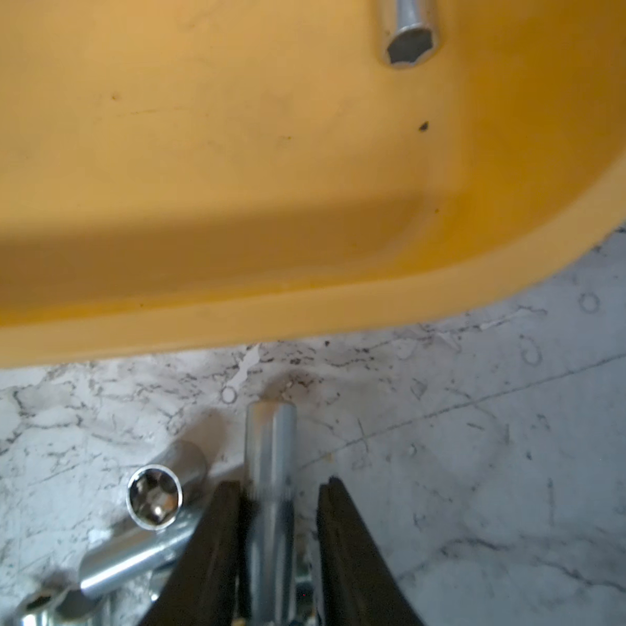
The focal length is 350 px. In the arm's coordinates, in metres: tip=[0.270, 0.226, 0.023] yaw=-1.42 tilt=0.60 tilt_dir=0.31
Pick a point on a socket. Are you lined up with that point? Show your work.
Socket: pixel (270, 460)
Going straight down, the gripper lands at: (284, 505)
Gap right in the image ≈ -0.003 m
Gap up in the image ≈ 0.014 m
Image right, in the arm's axes = (cos(yaw), sin(yaw)) = (cos(-1.42), sin(-1.42)) = (0.150, -0.989)
Image up, in the arm's axes = (-sin(yaw), cos(yaw)) = (0.989, 0.150)
Move = gap right * image right + gap up * image up = -0.003 * (0.150, -0.989) + 0.014 * (0.989, 0.150) = (0.013, 0.005) m
Target = tip + move = (0.270, 0.226) + (0.013, 0.005) = (0.283, 0.231) m
Distance to move = sqrt(0.013^2 + 0.005^2) = 0.014 m
Lined up (within 0.02 m)? 0.014 < 0.02, so yes
